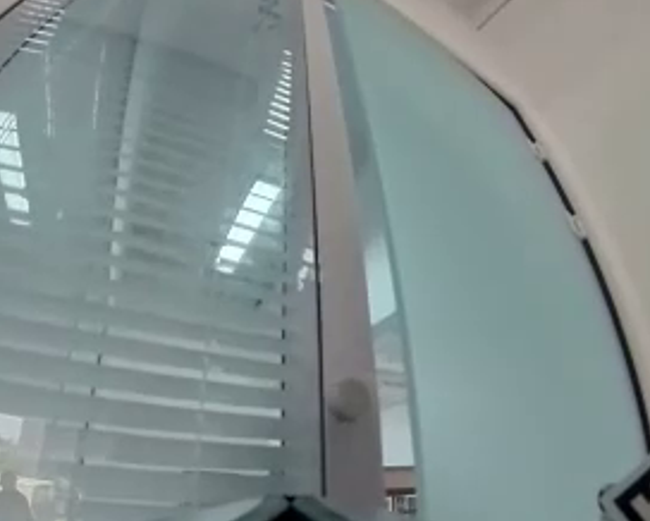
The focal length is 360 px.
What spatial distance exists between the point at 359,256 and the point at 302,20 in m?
0.53

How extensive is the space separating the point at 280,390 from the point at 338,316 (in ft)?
0.26

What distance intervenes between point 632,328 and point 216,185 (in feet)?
3.59

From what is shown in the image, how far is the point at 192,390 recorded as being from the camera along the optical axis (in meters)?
0.22

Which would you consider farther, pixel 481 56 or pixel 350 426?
pixel 481 56

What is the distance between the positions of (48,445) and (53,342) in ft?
0.22

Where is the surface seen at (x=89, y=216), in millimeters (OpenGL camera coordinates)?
(-184, 40, -254)

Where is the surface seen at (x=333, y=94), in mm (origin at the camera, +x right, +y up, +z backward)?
(13, 235, -498)

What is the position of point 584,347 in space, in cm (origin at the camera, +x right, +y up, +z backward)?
(55.9, -16.9, -67.3)

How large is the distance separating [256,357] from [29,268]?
0.18 meters

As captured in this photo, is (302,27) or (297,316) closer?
(297,316)

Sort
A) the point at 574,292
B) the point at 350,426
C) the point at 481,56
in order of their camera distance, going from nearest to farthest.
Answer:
the point at 350,426 < the point at 574,292 < the point at 481,56

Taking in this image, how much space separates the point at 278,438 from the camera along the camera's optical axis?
0.23 m

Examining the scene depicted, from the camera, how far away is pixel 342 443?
23.9 centimetres

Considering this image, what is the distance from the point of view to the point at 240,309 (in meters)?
0.27

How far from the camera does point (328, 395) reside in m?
0.25

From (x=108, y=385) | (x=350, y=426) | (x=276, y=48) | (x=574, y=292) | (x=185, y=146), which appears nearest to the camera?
(x=108, y=385)

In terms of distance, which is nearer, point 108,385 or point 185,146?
point 108,385

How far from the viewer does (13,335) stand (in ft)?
0.60

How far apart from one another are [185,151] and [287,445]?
283 millimetres

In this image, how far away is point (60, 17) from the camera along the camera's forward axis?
34.0 centimetres

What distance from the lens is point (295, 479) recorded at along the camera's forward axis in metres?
0.22

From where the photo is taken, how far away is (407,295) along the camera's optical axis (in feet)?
1.52
